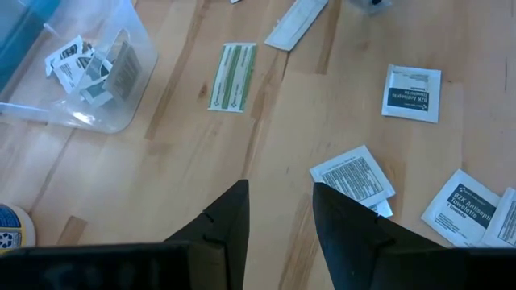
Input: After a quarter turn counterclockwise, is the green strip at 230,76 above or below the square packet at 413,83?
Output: below
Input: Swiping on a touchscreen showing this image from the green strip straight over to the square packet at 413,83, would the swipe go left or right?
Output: right
